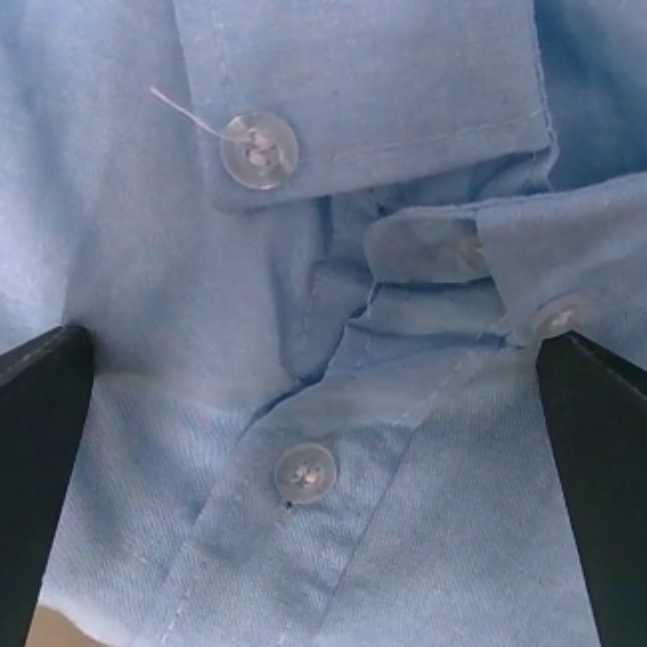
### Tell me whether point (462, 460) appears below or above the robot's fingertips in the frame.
Point (462, 460) appears below the robot's fingertips in the frame.

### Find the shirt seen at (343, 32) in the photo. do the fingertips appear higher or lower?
The fingertips are lower in the photo.

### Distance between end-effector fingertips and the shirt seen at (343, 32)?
5.9 cm away.

